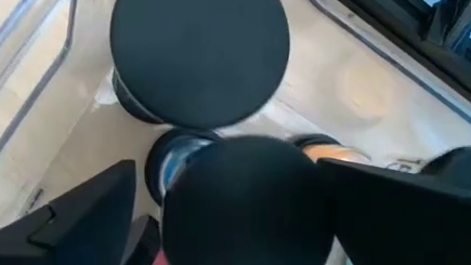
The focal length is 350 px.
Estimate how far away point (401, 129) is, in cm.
21.9
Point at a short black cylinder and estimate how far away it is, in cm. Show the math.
Pixel: (247, 206)
Edge pixels: (162, 223), (332, 223)
Size in pixels = 332 − 162 = 170 px
Physical size ≈ 4.5 cm
Depth = focal length × physical size / size in pixels = 350 × 4.5 / 170 = 9.3 cm
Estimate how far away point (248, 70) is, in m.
0.090
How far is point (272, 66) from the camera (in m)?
0.091
